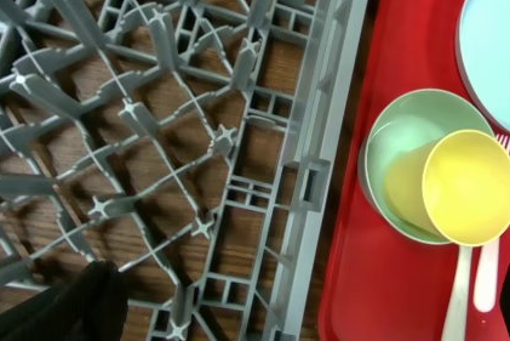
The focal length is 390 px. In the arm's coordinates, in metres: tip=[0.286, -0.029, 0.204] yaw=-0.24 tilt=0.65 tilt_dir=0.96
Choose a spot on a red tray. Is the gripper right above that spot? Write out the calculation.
Red tray: at (390, 273)
Spot straight below the gripper: (238, 225)
Error right in the image: about 0.128 m
Error up in the image: about -0.042 m
Image right, in the arm's axes = (cos(yaw), sin(yaw)) = (cos(-0.24), sin(-0.24)) = (0.971, -0.238)
Image up, in the arm's axes = (-sin(yaw), cos(yaw)) = (0.238, 0.971)
Move = error right * image right + error up * image up = 0.128 * (0.971, -0.238) + (-0.042) * (0.238, 0.971) = (0.114, -0.071) m
Target = tip + move = (0.286, -0.029) + (0.114, -0.071) = (0.400, -0.100) m
Length of the move = sqrt(0.114^2 + (-0.071)^2) = 0.134 m
Lined up (within 0.02 m)? 0.134 >= 0.02, so no
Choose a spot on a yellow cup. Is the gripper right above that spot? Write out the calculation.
Yellow cup: at (452, 180)
Spot straight below the gripper: (238, 225)
Error right in the image: about 0.167 m
Error up in the image: about 0.037 m
Image right, in the arm's axes = (cos(yaw), sin(yaw)) = (cos(-0.24), sin(-0.24)) = (0.971, -0.238)
Image up, in the arm's axes = (-sin(yaw), cos(yaw)) = (0.238, 0.971)
Move = error right * image right + error up * image up = 0.167 * (0.971, -0.238) + 0.037 * (0.238, 0.971) = (0.171, -0.004) m
Target = tip + move = (0.286, -0.029) + (0.171, -0.004) = (0.457, -0.033) m
Length of the move = sqrt(0.171^2 + (-0.004)^2) = 0.171 m
Lined up (within 0.02 m)? 0.171 >= 0.02, so no
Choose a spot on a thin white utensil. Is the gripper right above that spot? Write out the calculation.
Thin white utensil: at (485, 291)
Spot straight below the gripper: (238, 225)
Error right in the image: about 0.215 m
Error up in the image: about -0.060 m
Image right, in the arm's axes = (cos(yaw), sin(yaw)) = (cos(-0.24), sin(-0.24)) = (0.971, -0.238)
Image up, in the arm's axes = (-sin(yaw), cos(yaw)) = (0.238, 0.971)
Move = error right * image right + error up * image up = 0.215 * (0.971, -0.238) + (-0.060) * (0.238, 0.971) = (0.194, -0.109) m
Target = tip + move = (0.286, -0.029) + (0.194, -0.109) = (0.480, -0.138) m
Length of the move = sqrt(0.194^2 + (-0.109)^2) = 0.223 m
Lined up (within 0.02 m)? 0.223 >= 0.02, so no
